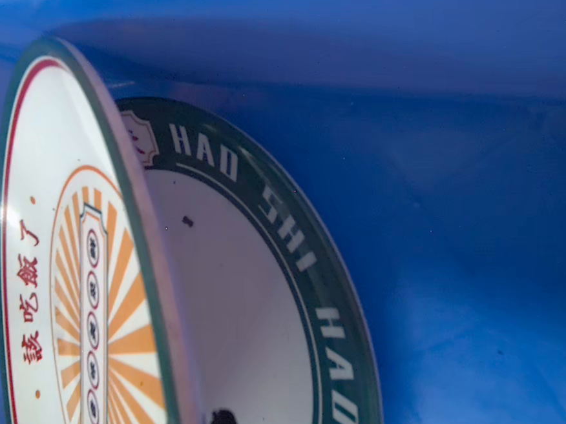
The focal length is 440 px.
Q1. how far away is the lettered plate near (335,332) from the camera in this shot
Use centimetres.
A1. The distance from the camera to the lettered plate near (335,332) is 14.0 centimetres.

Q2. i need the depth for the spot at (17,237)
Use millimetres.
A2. In this image, the depth of the spot at (17,237) is roughly 191 millimetres.

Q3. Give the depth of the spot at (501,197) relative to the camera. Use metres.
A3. From where the picture was taken, the spot at (501,197) is about 0.133 metres away.

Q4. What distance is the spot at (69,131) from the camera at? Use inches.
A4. The spot at (69,131) has a depth from the camera of 5.2 inches.

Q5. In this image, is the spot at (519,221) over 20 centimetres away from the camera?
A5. No

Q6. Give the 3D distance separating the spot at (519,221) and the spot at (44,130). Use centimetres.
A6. The vector from the spot at (519,221) to the spot at (44,130) has a length of 15.3 centimetres.

